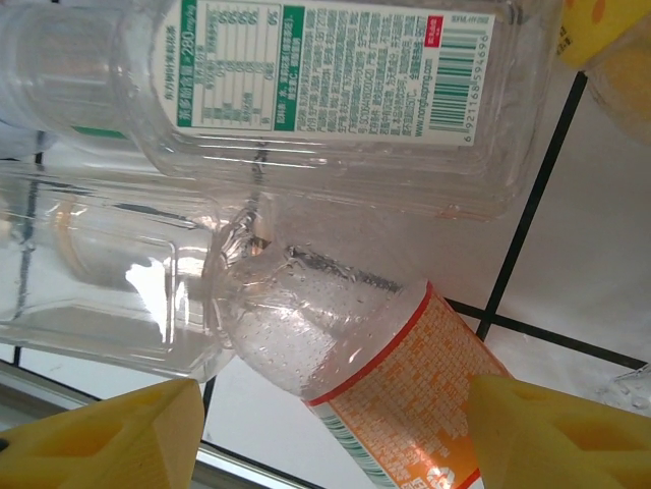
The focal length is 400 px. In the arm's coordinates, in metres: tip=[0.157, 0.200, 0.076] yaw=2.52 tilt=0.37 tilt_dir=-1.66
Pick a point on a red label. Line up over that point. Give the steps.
Red label: at (434, 20)
Going straight down, the gripper lands at: (342, 374)
Offset right in the image ~ 0.021 m
Offset up in the image ~ 0.082 m
Image right, in the arm's axes = (cos(yaw), sin(yaw)) = (cos(2.52), sin(2.52)) = (-0.813, 0.582)
Image up, in the arm's axes = (-sin(yaw), cos(yaw)) = (-0.582, -0.813)
Move = offset right * image right + offset up * image up = 0.021 * (-0.813, 0.582) + 0.082 * (-0.582, -0.813) = (-0.065, -0.054) m
Goal = tip + move = (0.157, 0.200) + (-0.065, -0.054) = (0.092, 0.146) m
Length of the move = sqrt((-0.065)**2 + (-0.054)**2) = 0.085 m
Lined up to begin with (within 0.02 m)? 0.085 >= 0.02, so no
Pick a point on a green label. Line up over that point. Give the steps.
Green label: at (292, 14)
Going straight down, the gripper lands at: (342, 374)
Offset right in the image ~ -0.009 m
Offset up in the image ~ 0.086 m
Image right, in the arm's axes = (cos(yaw), sin(yaw)) = (cos(2.52), sin(2.52)) = (-0.813, 0.582)
Image up, in the arm's axes = (-sin(yaw), cos(yaw)) = (-0.582, -0.813)
Move = offset right * image right + offset up * image up = -0.009 * (-0.813, 0.582) + 0.086 * (-0.582, -0.813) = (-0.043, -0.075) m
Goal = tip + move = (0.157, 0.200) + (-0.043, -0.075) = (0.114, 0.125) m
Length of the move = sqrt((-0.043)**2 + (-0.075)**2) = 0.086 m
Lined up to begin with (within 0.02 m)? 0.086 >= 0.02, so no
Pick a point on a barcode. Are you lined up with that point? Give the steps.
Barcode: at (460, 43)
Going straight down, the gripper lands at: (342, 374)
Offset right in the image ~ 0.026 m
Offset up in the image ~ 0.077 m
Image right, in the arm's axes = (cos(yaw), sin(yaw)) = (cos(2.52), sin(2.52)) = (-0.813, 0.582)
Image up, in the arm's axes = (-sin(yaw), cos(yaw)) = (-0.582, -0.813)
Move = offset right * image right + offset up * image up = 0.026 * (-0.813, 0.582) + 0.077 * (-0.582, -0.813) = (-0.066, -0.047) m
Goal = tip + move = (0.157, 0.200) + (-0.066, -0.047) = (0.091, 0.153) m
Length of the move = sqrt((-0.066)**2 + (-0.047)**2) = 0.081 m
Lined up (within 0.02 m)? 0.081 >= 0.02, so no
